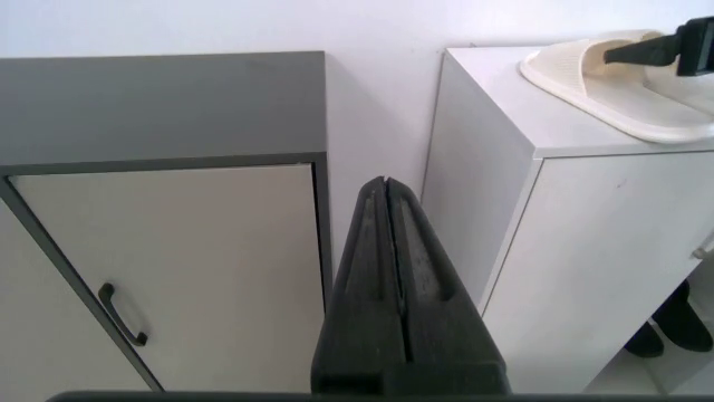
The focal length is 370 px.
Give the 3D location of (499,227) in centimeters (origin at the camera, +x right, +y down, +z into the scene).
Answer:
(14.7, 2.1, 36.9)

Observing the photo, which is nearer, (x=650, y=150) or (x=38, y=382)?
(x=650, y=150)

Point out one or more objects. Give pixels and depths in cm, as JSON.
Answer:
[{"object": "dark handle", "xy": [107, 296], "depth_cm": 35.5}]

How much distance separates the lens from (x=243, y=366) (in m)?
0.48

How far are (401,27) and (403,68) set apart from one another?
2.18 inches

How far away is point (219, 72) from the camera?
0.42 m

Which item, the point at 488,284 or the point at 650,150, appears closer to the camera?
the point at 650,150

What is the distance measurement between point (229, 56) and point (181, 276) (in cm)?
28.7

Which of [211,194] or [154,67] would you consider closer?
[211,194]

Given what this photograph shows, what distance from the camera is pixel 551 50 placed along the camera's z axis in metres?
0.39

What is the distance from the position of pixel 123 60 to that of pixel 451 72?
42.4 centimetres

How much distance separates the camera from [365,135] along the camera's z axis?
0.57 m

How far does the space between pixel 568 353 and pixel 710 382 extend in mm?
325

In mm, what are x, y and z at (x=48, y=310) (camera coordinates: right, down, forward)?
(-322, 109, 374)

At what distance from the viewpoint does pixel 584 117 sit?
33.9cm

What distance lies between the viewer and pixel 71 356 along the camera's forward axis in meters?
0.43

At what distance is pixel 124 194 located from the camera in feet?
0.97

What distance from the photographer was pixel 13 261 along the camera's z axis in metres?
0.33
